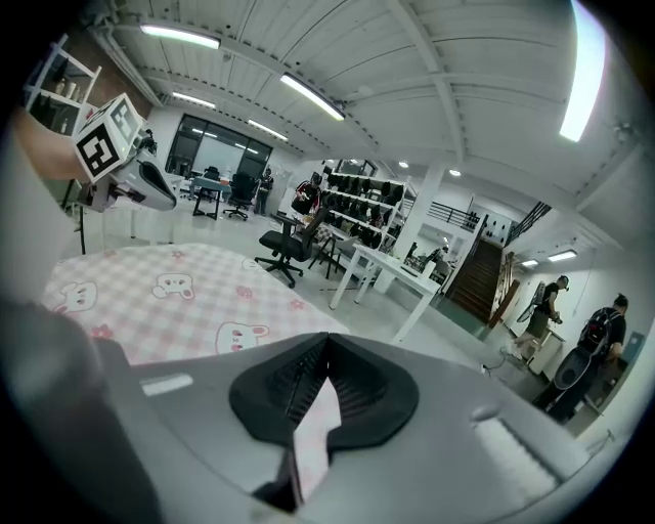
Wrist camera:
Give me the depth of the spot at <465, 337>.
It's about 179.8 cm away.
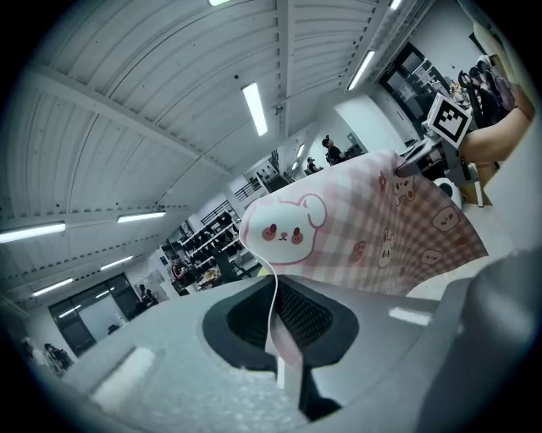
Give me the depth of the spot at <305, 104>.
It's about 250.3 cm away.
